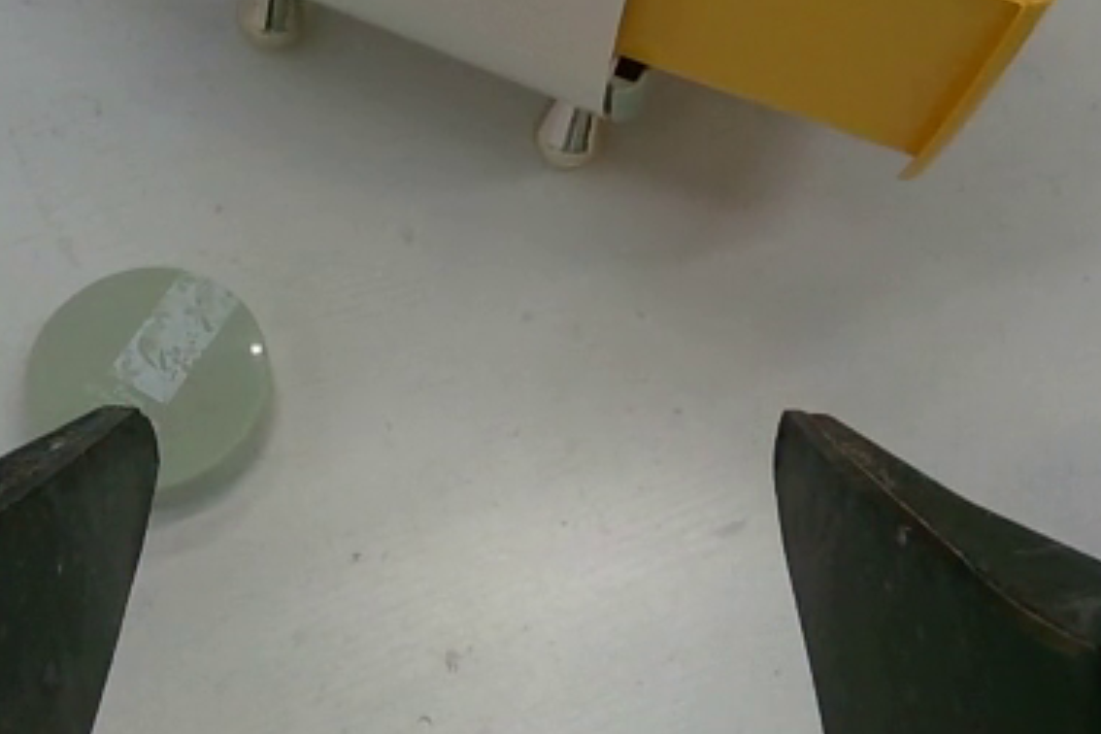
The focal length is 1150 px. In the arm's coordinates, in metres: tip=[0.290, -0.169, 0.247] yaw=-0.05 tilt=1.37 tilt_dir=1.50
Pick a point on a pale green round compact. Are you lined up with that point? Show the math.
Pale green round compact: pixel (161, 342)
Going straight down, the gripper lands at: (408, 704)
Gap right in the picture ≈ -0.084 m
Gap up in the picture ≈ 0.104 m
Picture right, in the arm's axes = (cos(yaw), sin(yaw)) = (cos(-0.05), sin(-0.05)) = (0.999, -0.050)
Picture up, in the arm's axes = (-sin(yaw), cos(yaw)) = (0.050, 0.999)
Move = gap right × picture right + gap up × picture up = -0.084 × (0.999, -0.050) + 0.104 × (0.050, 0.999) = (-0.079, 0.108) m
Goal = tip + move = (0.290, -0.169) + (-0.079, 0.108) = (0.211, -0.061) m
Length of the move = √((-0.079)² + 0.108²) = 0.134 m
Lined up (within 0.02 m)? 0.134 ≥ 0.02, so no
